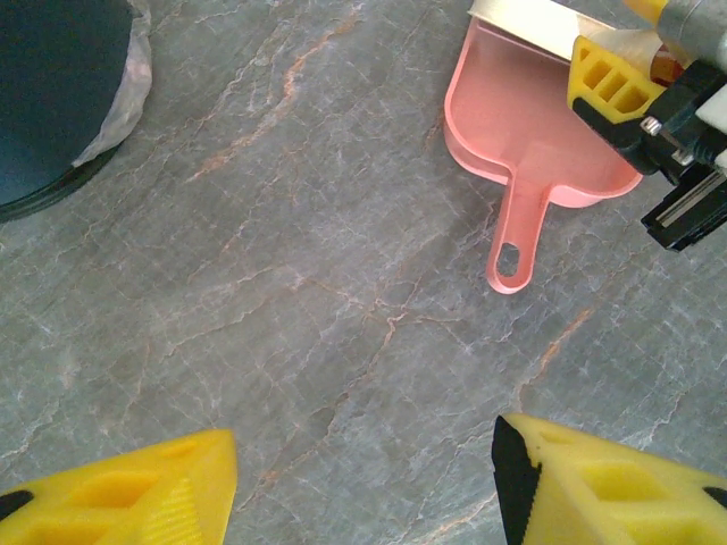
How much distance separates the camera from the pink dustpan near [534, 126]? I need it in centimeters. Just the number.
31.7

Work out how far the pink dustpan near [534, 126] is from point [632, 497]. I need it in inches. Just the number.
11.7

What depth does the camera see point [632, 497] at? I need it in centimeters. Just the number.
6.8

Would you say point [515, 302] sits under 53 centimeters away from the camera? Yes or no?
yes

